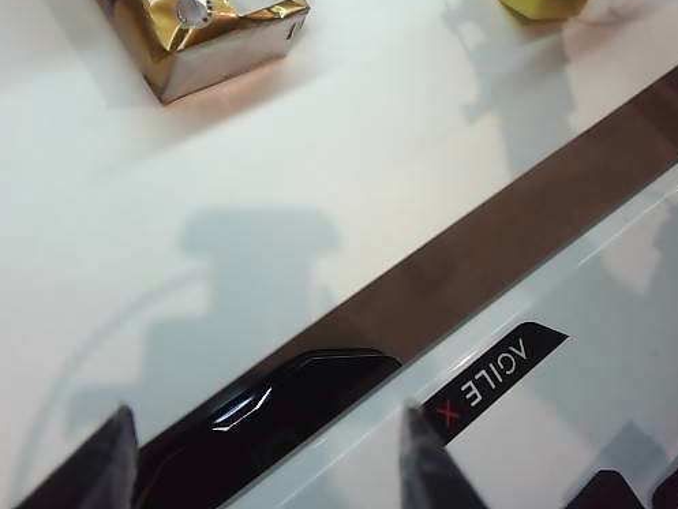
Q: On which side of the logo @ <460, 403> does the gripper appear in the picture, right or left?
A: Left
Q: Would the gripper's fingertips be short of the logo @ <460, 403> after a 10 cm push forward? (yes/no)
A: Yes
